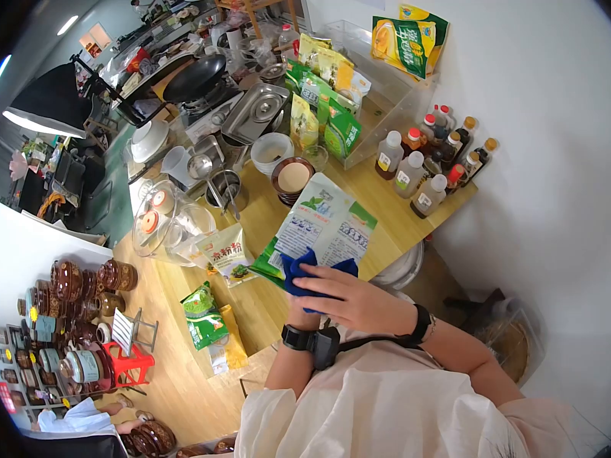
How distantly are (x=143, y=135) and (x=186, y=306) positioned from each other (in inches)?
30.89

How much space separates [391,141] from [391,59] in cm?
30.4

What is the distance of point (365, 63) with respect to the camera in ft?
2.27

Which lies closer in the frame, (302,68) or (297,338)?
(297,338)

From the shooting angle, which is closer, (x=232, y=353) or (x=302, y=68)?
(x=232, y=353)

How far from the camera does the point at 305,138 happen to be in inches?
29.86

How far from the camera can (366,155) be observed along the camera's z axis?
2.484 ft

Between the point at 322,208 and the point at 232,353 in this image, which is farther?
the point at 232,353

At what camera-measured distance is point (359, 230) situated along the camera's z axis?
383 mm

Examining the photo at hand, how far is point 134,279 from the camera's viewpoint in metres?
1.70

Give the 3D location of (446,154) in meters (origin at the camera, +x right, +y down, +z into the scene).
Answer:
(0.432, -0.233, 0.606)

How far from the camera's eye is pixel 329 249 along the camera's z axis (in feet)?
1.17

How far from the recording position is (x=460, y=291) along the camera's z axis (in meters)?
1.16

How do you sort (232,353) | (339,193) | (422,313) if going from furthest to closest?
(232,353), (339,193), (422,313)

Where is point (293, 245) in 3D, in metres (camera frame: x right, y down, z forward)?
(-0.017, 0.025, 0.345)

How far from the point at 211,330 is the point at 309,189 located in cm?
55.8

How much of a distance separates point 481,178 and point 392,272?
61.9 centimetres

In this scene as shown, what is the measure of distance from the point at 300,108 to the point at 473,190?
0.69m

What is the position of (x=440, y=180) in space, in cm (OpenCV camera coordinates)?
(33.6, -12.4, 51.2)

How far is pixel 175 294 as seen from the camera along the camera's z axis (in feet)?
2.51

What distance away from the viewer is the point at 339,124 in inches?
25.83

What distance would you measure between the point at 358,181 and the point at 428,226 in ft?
0.92

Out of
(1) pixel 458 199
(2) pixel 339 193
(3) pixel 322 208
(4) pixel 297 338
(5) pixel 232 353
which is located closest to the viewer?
(4) pixel 297 338
